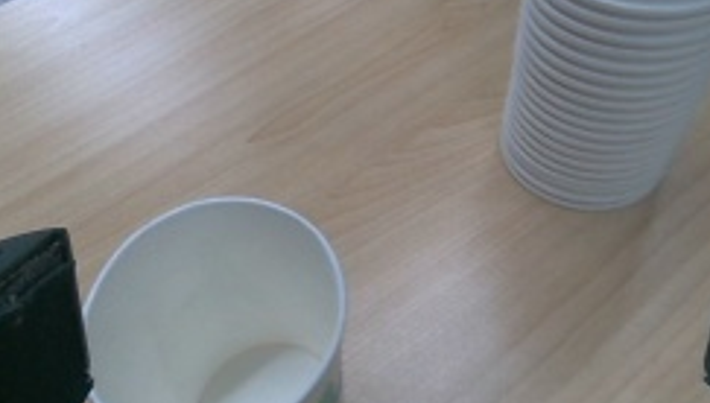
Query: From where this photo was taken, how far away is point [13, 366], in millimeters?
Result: 73
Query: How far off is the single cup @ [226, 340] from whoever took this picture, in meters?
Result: 0.24
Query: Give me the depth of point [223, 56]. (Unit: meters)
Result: 0.36
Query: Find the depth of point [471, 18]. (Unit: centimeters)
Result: 36
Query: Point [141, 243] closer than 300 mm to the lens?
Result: Yes.
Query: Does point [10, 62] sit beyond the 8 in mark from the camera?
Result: Yes.
